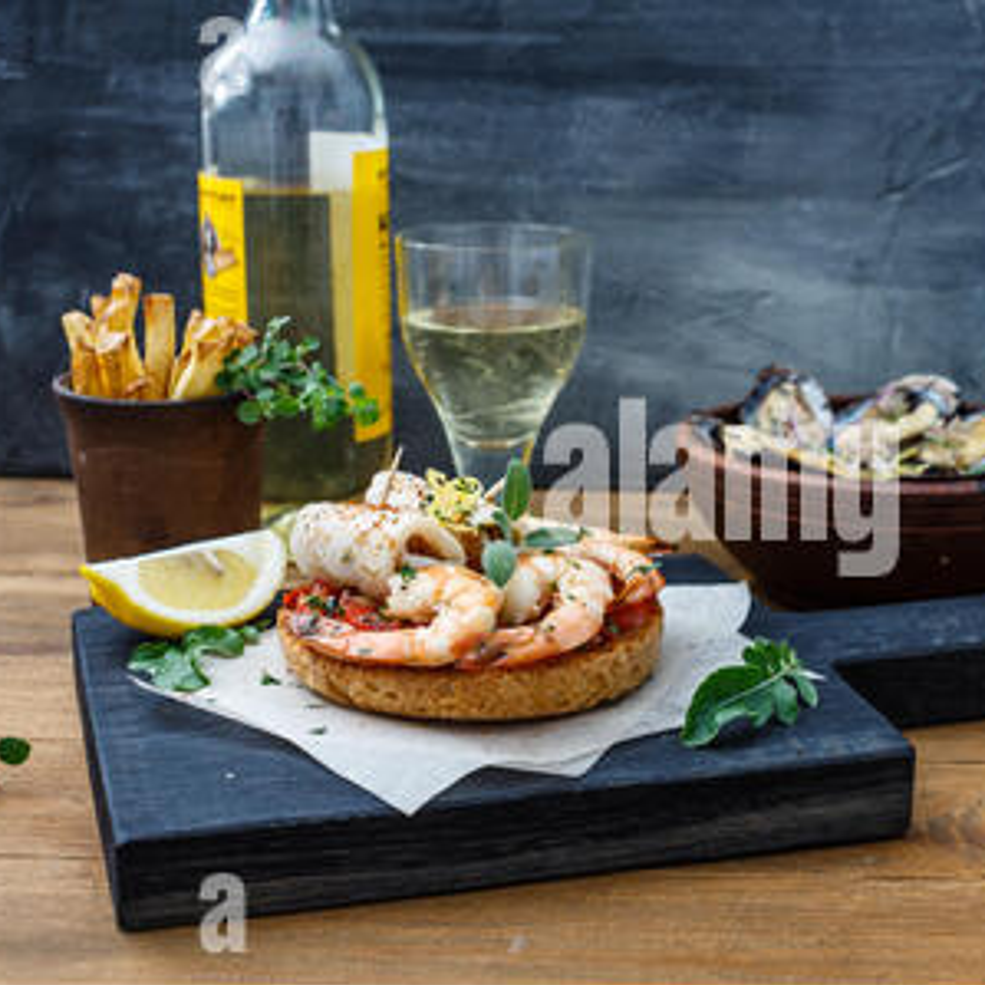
[request] Hey, how wide's the wine glass?
A: 72 mm
B: 40 mm
C: 23 mm
D: 129 mm
[reply] A
[request] quick check: the wine glass or the wooden plank at pixel 466,825 closer to cam?
A: the wooden plank
B: the wine glass
[reply] A
[request] what length is the round toasted bread slice
A: 110 mm
B: 75 mm
C: 159 mm
[reply] A
